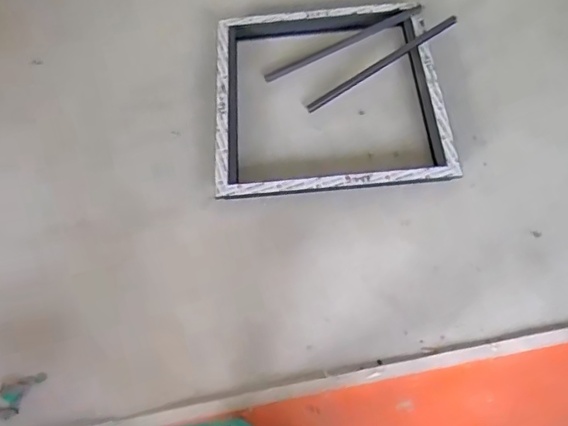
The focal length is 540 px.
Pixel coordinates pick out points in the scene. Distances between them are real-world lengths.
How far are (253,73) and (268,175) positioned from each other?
1.351 ft

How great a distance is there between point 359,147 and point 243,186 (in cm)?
39.8

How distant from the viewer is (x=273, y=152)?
1.723 m

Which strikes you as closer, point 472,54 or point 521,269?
point 521,269

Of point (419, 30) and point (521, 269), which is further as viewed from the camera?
point (419, 30)

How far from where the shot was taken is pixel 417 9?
6.212ft

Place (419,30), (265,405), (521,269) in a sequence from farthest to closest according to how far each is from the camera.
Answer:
(419,30)
(521,269)
(265,405)

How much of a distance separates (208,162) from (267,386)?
708mm

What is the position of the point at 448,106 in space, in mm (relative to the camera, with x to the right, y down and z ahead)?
(509, -329, 1671)

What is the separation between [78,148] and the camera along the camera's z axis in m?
1.734

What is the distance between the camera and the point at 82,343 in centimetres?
150.6

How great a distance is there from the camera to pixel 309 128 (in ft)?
5.797

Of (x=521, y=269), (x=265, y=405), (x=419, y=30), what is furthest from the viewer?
(x=419, y=30)

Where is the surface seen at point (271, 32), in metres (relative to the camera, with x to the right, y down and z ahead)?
(-0.043, -0.637, 1.942)

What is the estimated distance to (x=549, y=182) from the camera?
61.14 inches

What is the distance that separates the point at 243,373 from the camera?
136.8 centimetres

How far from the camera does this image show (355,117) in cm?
175.9

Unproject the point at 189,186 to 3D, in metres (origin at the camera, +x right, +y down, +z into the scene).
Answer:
(-0.274, -0.076, 1.594)

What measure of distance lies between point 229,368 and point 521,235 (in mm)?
878

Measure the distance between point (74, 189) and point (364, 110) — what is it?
93.6 centimetres

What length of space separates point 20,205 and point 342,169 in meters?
0.959

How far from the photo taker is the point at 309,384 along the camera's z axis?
1.289 m

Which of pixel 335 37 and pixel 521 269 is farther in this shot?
pixel 335 37
